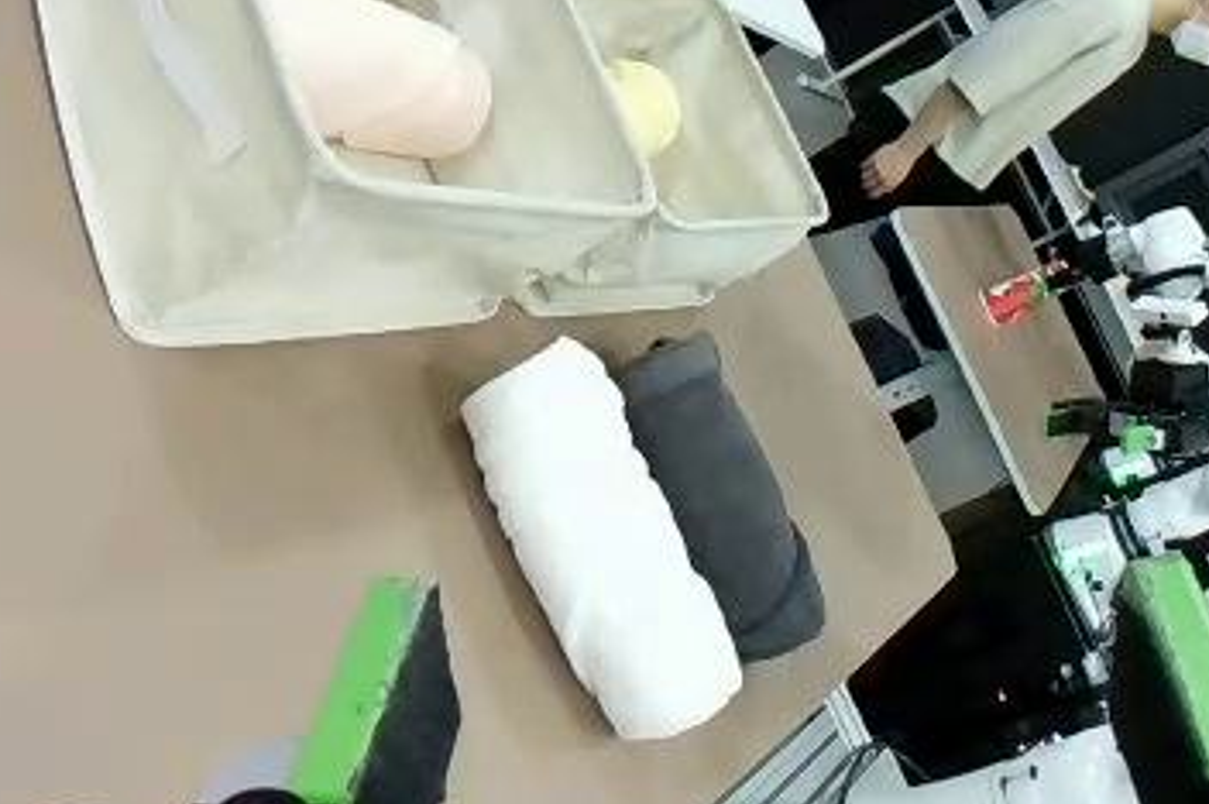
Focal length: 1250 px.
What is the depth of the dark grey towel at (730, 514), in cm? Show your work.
Actual size ≈ 20.4 cm
Opposite edges: (653, 347), (792, 646)
Apparent size = √((792 - 653)² + (646 - 347)²) = 330 px
Depth = focal length · actual size / apparent size = 1250 · 20.4 / 330 = 77.3 cm
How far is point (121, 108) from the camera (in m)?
0.489
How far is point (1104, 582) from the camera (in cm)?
207.2
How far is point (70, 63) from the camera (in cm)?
49.6
